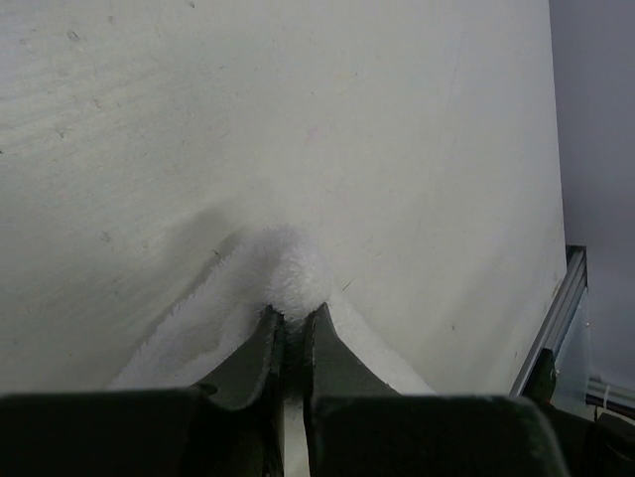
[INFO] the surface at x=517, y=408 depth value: 33 millimetres
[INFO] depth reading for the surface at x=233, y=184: 158 millimetres
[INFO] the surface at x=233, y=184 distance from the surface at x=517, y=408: 142 millimetres
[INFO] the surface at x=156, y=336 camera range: 141 millimetres
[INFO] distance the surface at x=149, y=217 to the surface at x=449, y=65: 234 millimetres
